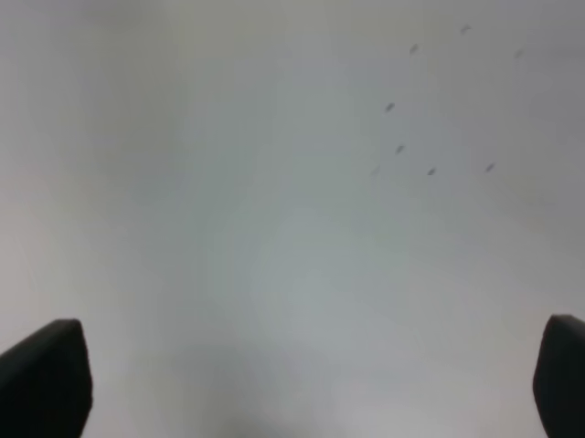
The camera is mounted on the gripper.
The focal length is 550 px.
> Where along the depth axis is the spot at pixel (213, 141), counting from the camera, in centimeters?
36.8 cm
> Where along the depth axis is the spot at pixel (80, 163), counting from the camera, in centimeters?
38.5 cm
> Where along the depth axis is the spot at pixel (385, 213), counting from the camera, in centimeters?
35.5 cm
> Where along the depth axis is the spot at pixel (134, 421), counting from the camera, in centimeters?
40.0 cm
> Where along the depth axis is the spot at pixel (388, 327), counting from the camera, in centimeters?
36.3 cm
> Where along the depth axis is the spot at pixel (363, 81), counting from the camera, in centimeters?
34.8 cm
